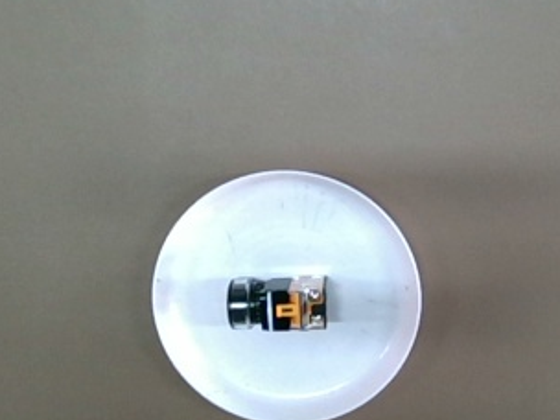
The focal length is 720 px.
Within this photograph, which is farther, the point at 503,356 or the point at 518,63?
the point at 503,356

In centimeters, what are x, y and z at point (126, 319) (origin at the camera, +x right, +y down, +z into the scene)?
(-10.8, 7.9, 52.4)

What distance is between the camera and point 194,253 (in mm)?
505

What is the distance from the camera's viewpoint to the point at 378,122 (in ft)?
1.57

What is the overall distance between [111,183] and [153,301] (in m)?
0.09

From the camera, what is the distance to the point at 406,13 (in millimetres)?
465

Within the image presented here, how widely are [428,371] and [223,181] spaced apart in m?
0.20

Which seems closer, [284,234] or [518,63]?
[518,63]

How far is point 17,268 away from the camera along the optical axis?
0.52 metres

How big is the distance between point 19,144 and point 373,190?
240mm

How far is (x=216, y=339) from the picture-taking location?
1.689ft

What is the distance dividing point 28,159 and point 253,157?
0.497 feet

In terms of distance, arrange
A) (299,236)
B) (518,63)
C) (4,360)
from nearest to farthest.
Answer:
(518,63), (299,236), (4,360)

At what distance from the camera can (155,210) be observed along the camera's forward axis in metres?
0.51

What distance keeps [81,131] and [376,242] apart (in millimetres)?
212

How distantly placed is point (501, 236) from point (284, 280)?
0.15 meters

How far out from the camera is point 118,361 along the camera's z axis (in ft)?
1.74

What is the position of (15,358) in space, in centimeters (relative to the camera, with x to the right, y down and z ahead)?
(-18.9, 10.8, 53.8)

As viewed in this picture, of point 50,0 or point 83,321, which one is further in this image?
point 83,321

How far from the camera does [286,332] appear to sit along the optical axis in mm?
509

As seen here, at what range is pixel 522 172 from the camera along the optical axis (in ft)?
1.56

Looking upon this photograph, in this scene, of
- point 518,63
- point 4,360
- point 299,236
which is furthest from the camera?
point 4,360

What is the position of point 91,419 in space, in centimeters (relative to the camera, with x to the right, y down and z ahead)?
(-13.8, 15.5, 54.2)
